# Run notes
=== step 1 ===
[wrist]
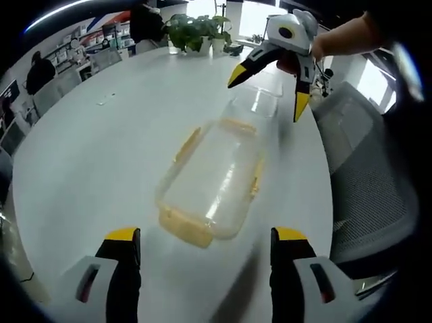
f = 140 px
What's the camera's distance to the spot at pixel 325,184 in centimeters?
19.1
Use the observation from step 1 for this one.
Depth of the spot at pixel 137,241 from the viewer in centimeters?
8.7
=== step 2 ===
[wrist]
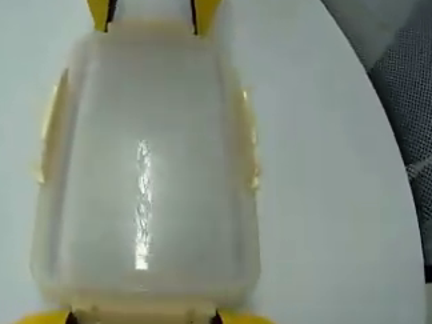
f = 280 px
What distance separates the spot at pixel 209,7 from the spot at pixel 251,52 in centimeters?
5.1
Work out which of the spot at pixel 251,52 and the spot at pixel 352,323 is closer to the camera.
spot at pixel 352,323
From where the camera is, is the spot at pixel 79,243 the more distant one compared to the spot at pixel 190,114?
nope
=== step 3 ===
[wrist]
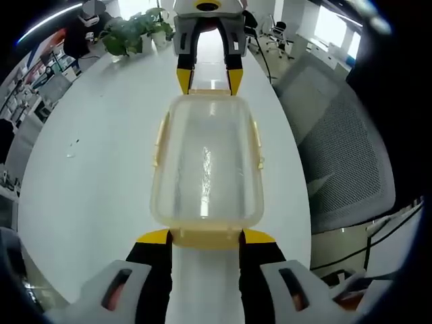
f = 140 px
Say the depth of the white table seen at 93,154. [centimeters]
26.6
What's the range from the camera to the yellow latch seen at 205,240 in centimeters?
10.9
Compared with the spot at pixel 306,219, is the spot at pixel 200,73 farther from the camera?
yep
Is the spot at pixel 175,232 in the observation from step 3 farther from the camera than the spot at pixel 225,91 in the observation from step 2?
nope
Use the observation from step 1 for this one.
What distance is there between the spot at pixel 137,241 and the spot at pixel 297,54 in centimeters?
33.0
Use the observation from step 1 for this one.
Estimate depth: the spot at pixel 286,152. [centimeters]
22.7
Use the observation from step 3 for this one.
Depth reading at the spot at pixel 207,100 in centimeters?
19.7
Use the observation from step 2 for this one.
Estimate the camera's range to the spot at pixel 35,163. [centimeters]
13.5
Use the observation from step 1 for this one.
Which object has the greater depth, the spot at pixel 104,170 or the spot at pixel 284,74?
spot at pixel 284,74
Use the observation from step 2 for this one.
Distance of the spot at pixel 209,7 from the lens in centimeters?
17.3
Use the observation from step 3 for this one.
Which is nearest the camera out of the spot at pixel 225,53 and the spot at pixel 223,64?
spot at pixel 225,53
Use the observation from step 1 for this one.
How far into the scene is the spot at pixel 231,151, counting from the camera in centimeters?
21.6
